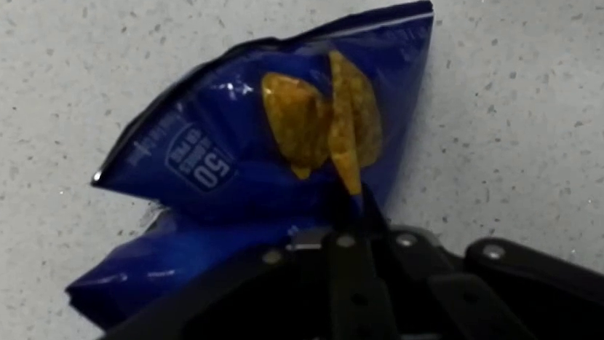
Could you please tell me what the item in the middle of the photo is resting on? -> It is resting on a light, speckled surface.
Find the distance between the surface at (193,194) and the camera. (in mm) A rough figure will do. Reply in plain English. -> I'd say 146 mm.
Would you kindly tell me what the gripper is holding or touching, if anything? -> A blue snack packet
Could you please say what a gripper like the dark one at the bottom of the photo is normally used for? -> It is normally used for grasping and picking up objects.
